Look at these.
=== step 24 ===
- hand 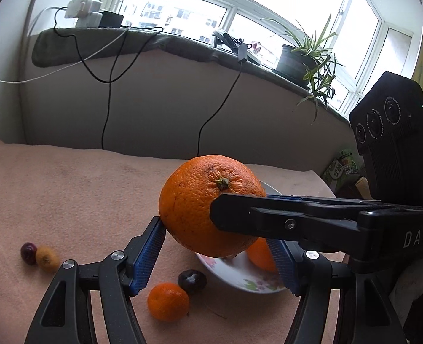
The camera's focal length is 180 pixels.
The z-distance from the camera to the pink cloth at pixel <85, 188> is 0.196 meters.
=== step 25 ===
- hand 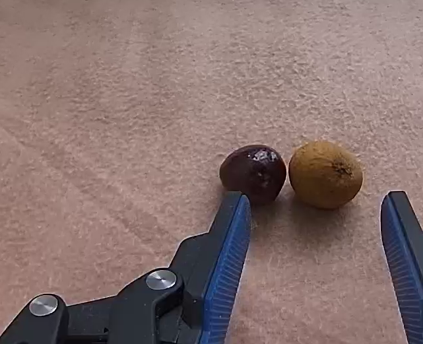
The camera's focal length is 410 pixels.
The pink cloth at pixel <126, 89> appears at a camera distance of 0.189 meters.
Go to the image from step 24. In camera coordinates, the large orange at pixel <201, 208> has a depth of 0.094 meters.
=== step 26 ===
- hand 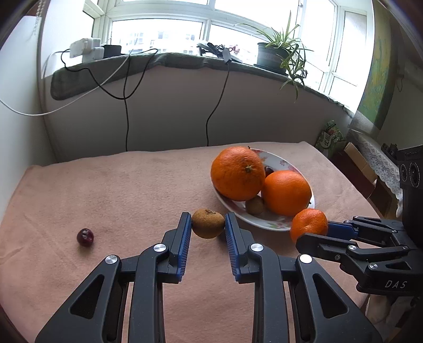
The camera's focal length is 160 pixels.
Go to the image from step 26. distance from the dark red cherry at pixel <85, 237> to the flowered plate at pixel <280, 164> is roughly 0.338 meters
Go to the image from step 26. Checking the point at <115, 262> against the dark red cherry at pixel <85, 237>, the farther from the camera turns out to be the dark red cherry at pixel <85, 237>.
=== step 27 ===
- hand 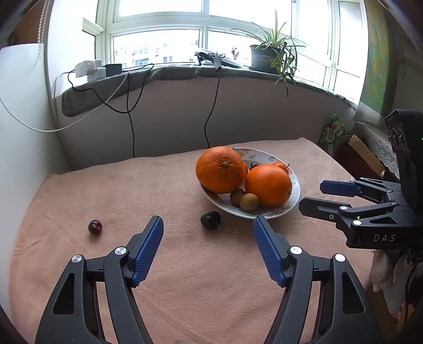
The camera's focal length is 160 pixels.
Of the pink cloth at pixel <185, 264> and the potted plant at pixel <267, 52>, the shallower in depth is the pink cloth.
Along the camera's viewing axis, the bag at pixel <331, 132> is 0.660 meters out.
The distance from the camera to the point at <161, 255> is 0.186 meters.
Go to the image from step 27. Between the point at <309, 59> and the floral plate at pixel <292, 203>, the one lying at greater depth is the point at <309, 59>.
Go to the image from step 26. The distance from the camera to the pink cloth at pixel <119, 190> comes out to 0.220 meters.
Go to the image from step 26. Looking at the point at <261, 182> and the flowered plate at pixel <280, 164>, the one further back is the flowered plate at pixel <280, 164>.
